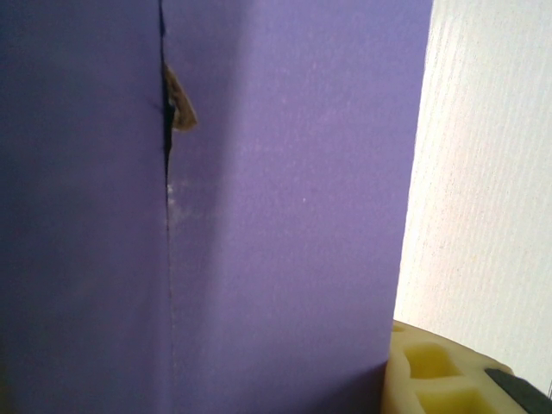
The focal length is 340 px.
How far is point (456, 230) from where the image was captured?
6.86 inches

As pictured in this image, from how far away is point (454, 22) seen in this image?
158mm

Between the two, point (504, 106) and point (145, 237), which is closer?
point (145, 237)

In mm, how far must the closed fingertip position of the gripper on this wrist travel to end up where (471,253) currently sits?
133

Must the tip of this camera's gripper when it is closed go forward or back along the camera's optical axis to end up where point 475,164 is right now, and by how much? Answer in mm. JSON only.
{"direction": "forward", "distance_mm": 77}

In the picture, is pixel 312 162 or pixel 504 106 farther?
pixel 504 106

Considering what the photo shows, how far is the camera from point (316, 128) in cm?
6.2

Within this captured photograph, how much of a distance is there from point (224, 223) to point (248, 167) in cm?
1.1

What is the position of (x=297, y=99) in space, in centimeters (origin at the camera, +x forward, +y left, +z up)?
(6.0, -0.4, 1.9)

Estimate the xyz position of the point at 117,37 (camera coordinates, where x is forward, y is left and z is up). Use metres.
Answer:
(0.054, 0.025, 0.027)

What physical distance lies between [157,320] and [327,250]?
0.034m

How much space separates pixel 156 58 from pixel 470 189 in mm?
168

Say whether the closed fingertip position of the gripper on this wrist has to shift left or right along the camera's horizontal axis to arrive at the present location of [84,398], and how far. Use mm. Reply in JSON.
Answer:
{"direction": "left", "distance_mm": 34}

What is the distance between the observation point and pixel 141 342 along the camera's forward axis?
62mm

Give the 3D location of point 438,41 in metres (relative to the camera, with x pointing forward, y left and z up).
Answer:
(0.158, -0.078, 0.078)

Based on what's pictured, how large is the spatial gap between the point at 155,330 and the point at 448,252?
0.527 feet

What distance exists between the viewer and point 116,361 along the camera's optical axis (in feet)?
0.199

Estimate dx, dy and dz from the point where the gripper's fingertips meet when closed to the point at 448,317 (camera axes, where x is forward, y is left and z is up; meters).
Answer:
(0.088, -0.093, -0.025)

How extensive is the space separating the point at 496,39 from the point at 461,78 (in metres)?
0.025

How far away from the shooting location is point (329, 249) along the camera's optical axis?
6.5 centimetres

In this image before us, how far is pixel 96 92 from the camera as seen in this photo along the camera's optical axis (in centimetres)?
5.4

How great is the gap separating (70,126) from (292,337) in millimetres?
55

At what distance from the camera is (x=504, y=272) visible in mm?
181

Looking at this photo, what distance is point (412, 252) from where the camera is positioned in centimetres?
17.3
